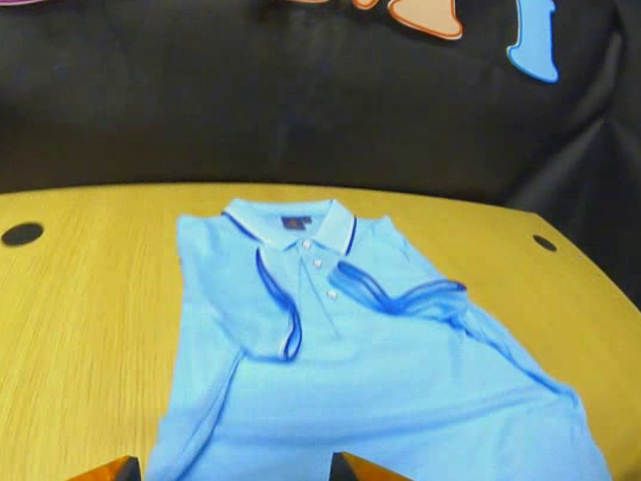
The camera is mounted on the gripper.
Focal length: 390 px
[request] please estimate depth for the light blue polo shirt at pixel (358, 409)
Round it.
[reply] Depth: 23 cm.
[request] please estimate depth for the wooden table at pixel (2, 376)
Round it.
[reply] Depth: 17 cm.
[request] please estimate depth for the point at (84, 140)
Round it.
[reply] Depth: 41 cm.
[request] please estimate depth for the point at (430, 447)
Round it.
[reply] Depth: 21 cm.
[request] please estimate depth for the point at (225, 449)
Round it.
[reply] Depth: 18 cm.
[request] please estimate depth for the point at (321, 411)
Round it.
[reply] Depth: 22 cm.
